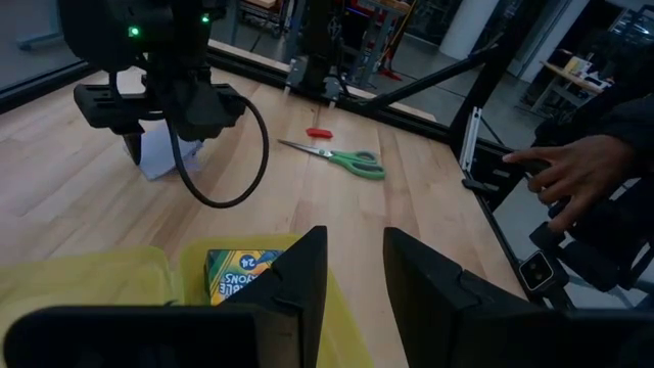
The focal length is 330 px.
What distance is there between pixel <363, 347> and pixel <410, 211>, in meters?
0.261 meters

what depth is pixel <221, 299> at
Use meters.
0.267 meters

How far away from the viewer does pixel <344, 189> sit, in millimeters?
513 millimeters

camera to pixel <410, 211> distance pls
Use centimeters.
52.5 centimeters

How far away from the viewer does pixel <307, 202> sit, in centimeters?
45.7 centimeters

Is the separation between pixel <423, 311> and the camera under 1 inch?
no

